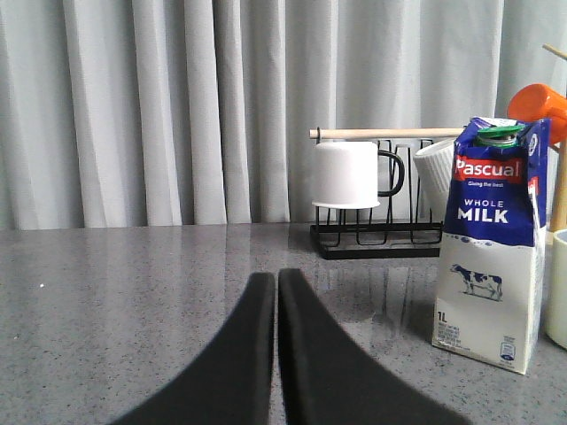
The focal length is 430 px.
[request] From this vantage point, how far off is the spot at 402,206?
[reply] ~75.1 centimeters
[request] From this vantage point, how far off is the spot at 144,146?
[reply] ~74.6 centimeters
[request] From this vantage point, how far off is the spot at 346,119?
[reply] ~80.4 centimeters
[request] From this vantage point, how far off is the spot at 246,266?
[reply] ~57.6 centimeters
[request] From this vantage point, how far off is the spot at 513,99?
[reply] ~67.1 centimeters
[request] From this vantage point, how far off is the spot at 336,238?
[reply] ~68.9 centimeters
